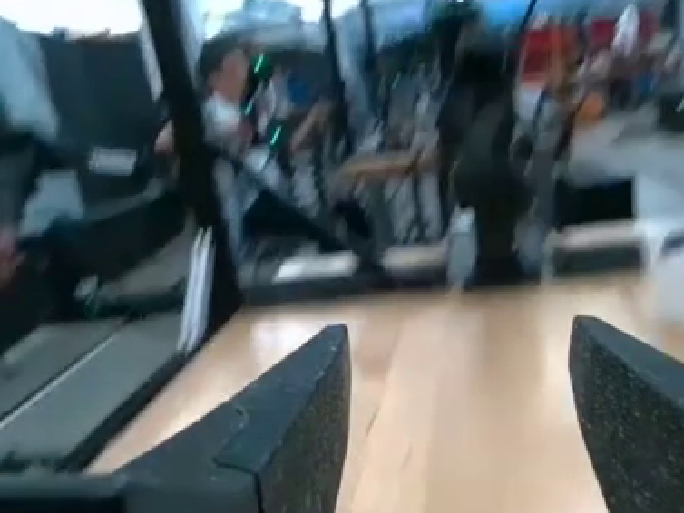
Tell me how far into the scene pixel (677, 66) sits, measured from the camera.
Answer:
389.1cm
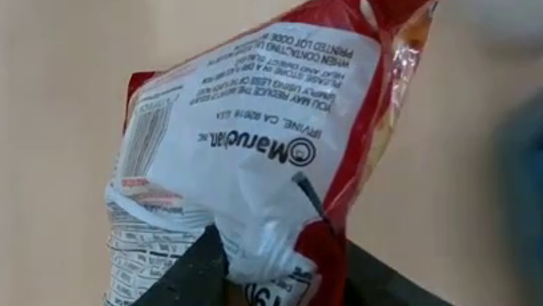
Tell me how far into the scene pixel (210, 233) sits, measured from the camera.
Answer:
9.8cm
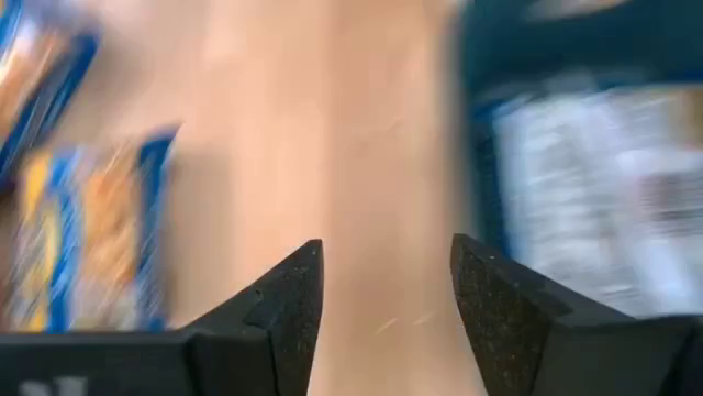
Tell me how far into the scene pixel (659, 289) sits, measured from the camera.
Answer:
15.4cm
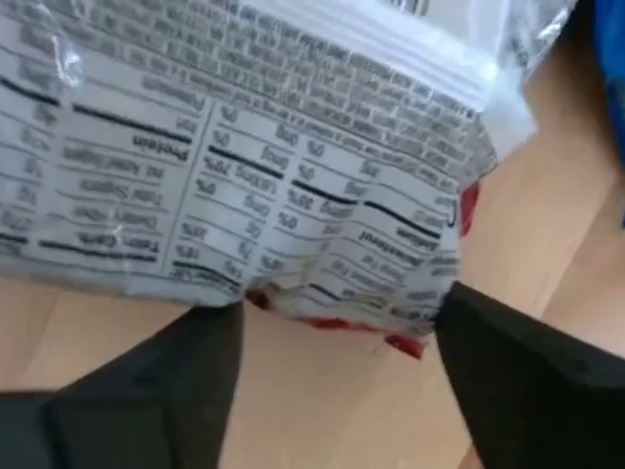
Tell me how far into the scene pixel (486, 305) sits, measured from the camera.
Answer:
8.8cm
